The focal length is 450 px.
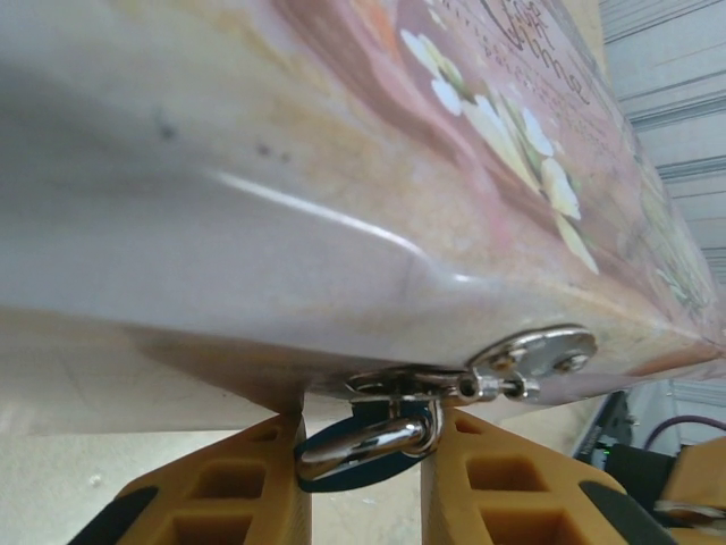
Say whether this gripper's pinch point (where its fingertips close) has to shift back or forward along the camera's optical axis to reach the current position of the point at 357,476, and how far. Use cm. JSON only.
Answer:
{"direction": "back", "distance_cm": 1.9}

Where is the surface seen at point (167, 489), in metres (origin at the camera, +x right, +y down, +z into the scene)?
(-0.027, 0.031, 0.063)

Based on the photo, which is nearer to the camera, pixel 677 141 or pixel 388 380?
pixel 388 380

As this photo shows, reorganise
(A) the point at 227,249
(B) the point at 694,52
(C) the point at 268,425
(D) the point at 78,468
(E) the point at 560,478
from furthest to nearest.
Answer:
(B) the point at 694,52, (D) the point at 78,468, (C) the point at 268,425, (E) the point at 560,478, (A) the point at 227,249

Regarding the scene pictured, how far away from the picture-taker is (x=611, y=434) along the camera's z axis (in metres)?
0.456

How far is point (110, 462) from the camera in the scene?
0.150 meters

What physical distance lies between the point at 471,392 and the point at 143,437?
13.4 cm

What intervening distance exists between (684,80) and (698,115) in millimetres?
45

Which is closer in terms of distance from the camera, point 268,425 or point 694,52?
point 268,425

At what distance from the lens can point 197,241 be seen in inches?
1.55

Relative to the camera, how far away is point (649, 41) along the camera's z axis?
0.529 m

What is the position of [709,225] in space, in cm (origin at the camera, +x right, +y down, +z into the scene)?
(44.6, -6.0, 55.9)

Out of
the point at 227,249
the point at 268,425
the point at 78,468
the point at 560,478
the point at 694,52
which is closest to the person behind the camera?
the point at 227,249

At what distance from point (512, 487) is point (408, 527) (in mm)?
212

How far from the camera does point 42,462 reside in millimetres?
137

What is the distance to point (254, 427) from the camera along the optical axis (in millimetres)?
84

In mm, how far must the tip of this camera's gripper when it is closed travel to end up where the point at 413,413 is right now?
26

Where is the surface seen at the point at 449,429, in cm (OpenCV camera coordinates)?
(1.6, 2.8, 8.0)

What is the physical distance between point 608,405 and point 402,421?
19.36 inches

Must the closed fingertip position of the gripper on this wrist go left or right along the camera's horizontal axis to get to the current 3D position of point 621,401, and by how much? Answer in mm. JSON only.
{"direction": "right", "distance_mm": 287}

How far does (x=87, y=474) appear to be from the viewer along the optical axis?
145 millimetres

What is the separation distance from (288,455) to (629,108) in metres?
0.657

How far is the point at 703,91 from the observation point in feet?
1.691

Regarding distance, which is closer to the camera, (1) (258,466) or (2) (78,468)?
(1) (258,466)

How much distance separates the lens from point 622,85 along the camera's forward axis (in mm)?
563

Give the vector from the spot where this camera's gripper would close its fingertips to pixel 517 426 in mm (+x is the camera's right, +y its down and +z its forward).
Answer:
(122, 86, 253)

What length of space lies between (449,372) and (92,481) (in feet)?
0.448
